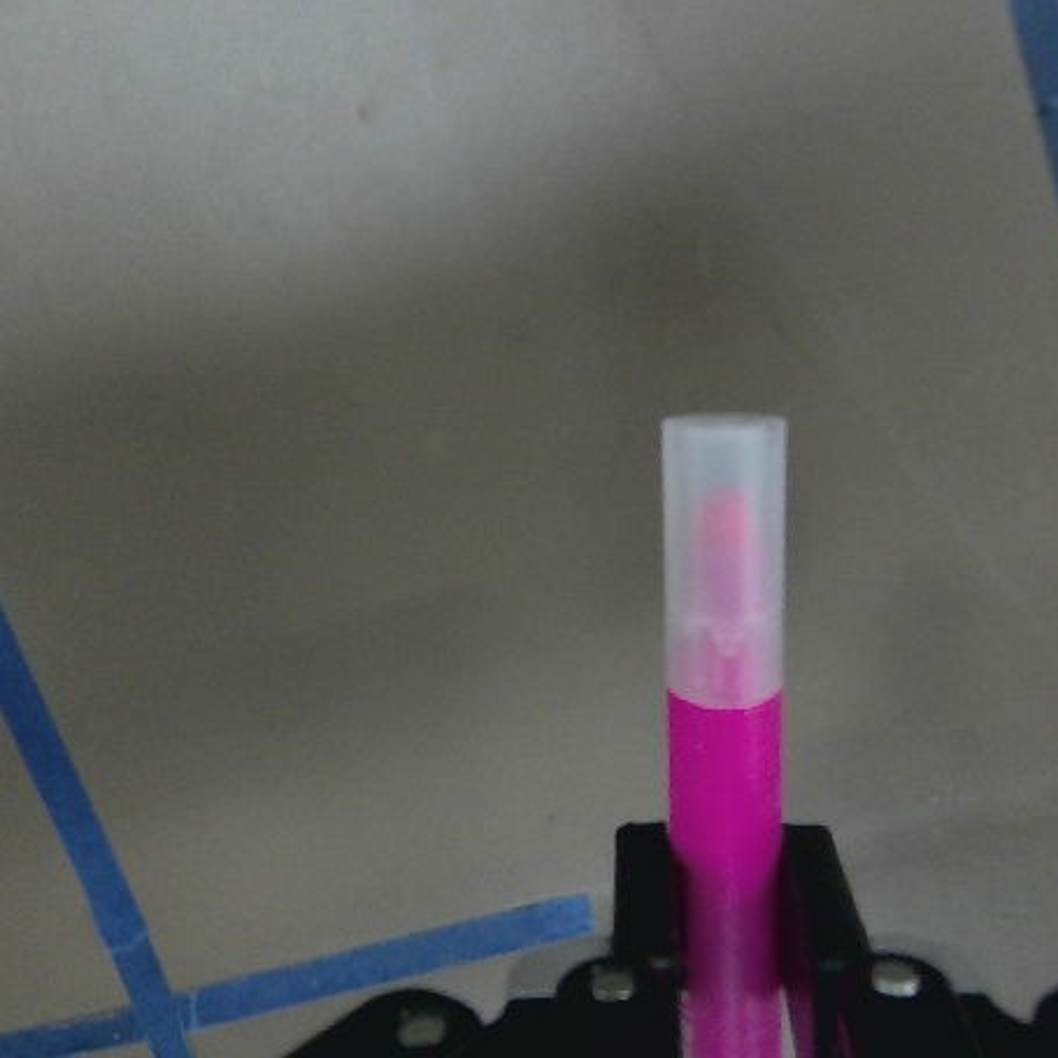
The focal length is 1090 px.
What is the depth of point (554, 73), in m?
0.193
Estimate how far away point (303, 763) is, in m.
0.226
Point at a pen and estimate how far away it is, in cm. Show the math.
Location: (721, 459)
Edges: (670, 737), (780, 737)
Apparent size = 780 − 670 = 110 px
Physical size ≈ 1.5 cm
Depth = focal length × physical size ÷ apparent size = 1090 × 1.5 ÷ 110 = 14.9 cm
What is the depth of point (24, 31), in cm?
19.0
